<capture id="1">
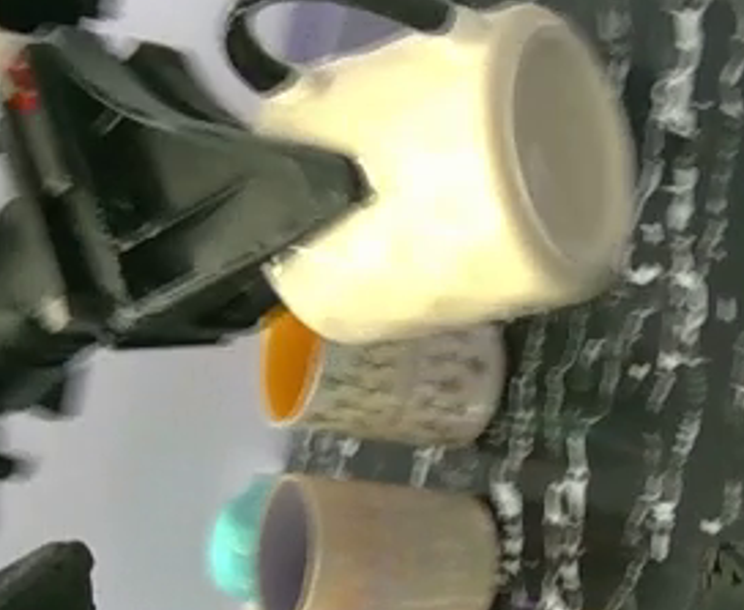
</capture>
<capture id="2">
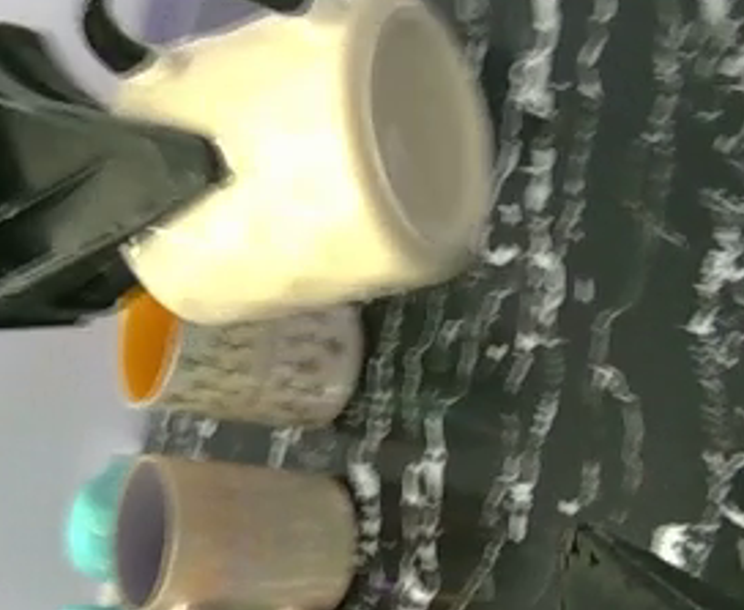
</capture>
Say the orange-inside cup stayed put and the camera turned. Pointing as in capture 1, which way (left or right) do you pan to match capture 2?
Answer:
Right
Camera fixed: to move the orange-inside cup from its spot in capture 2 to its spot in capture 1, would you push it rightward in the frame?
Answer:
Yes
